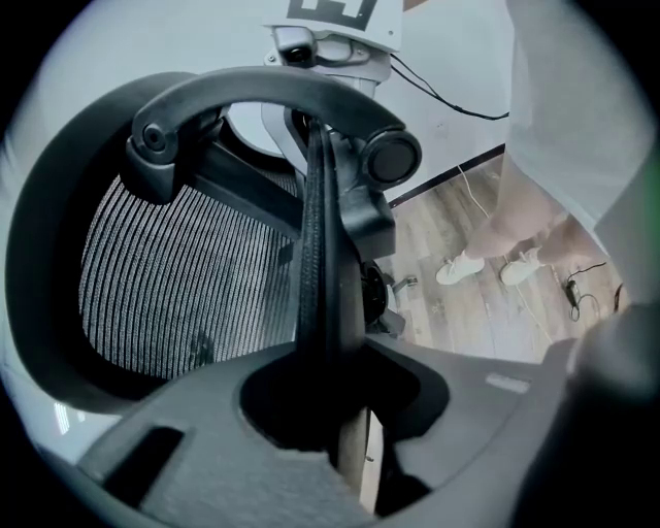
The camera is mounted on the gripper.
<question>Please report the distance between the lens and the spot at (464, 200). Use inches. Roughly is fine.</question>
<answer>34in.</answer>
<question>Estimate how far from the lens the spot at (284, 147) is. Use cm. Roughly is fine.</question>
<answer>About 13cm from the camera.</answer>
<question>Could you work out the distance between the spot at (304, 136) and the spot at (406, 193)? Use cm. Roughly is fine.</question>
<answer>128cm or so.</answer>
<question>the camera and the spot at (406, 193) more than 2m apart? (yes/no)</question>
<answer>No.</answer>
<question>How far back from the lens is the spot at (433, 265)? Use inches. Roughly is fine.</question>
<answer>I'd say 36in.</answer>
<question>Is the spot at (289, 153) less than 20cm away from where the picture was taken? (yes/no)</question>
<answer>Yes.</answer>
